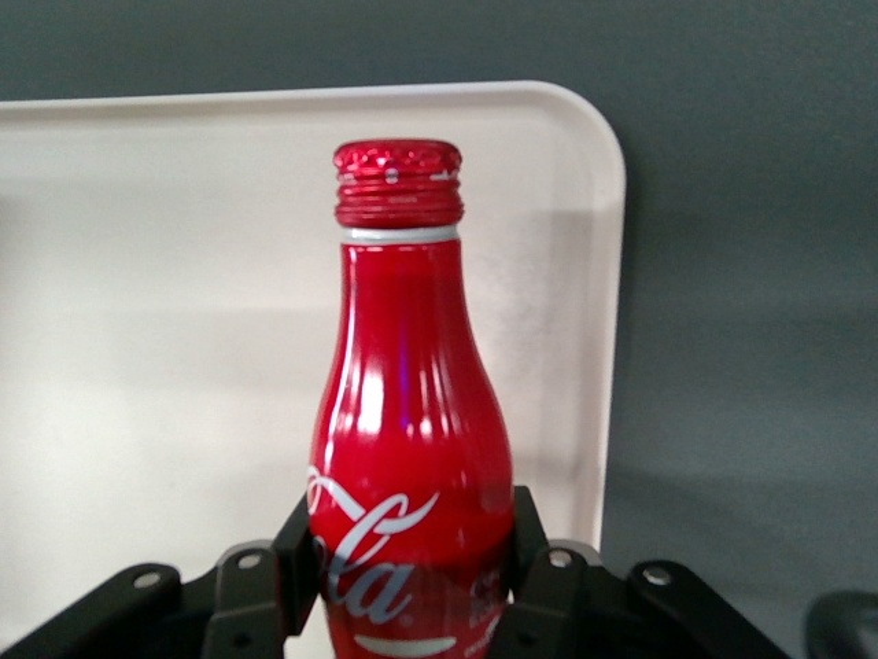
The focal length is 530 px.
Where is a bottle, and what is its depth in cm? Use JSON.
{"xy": [409, 470], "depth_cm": 10.3}
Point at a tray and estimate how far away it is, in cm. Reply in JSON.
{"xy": [114, 442], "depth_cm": 24.5}
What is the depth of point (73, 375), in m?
0.25
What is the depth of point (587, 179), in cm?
19.7
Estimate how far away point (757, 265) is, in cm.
18.9
